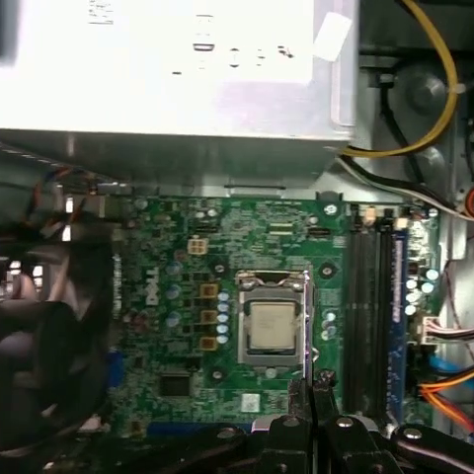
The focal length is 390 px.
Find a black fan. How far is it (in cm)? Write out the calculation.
Pixel: (51, 326)
Edge pixels: (50, 438), (54, 245)
Apparent size = √((54 − 50)² + (438 − 245)²) = 193 px
Physical size ≈ 8.6 cm
Distance from the camera = focal length × physical size ÷ apparent size = 390 × 8.6 ÷ 193 = 17.4 cm
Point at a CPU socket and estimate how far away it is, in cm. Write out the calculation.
Pixel: (273, 300)
Edge pixels: (273, 271), (273, 365)
Apparent size = 365 − 271 = 94 px
Physical size ≈ 6.6 cm
Distance from the camera = focal length × physical size ÷ apparent size = 390 × 6.6 ÷ 94 = 27.4 cm
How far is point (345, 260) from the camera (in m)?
0.276
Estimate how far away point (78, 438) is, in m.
0.252
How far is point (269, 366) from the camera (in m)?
0.273
